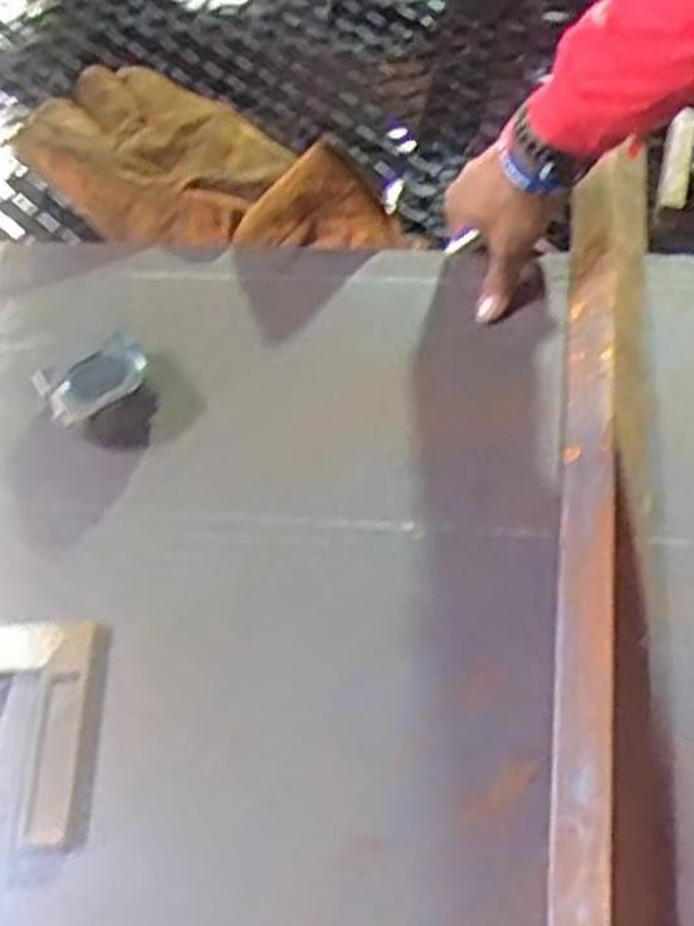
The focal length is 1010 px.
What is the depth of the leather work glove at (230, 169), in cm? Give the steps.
Endpoints: (58, 97), (428, 247)
True size ≈ 30.8 cm
Size in the image = √((428 − 58)² + (247 − 97)²) = 399 px
Distance from the camera = focal length × true size ÷ size in the image = 1010 × 30.8 ÷ 399 = 78.0 cm
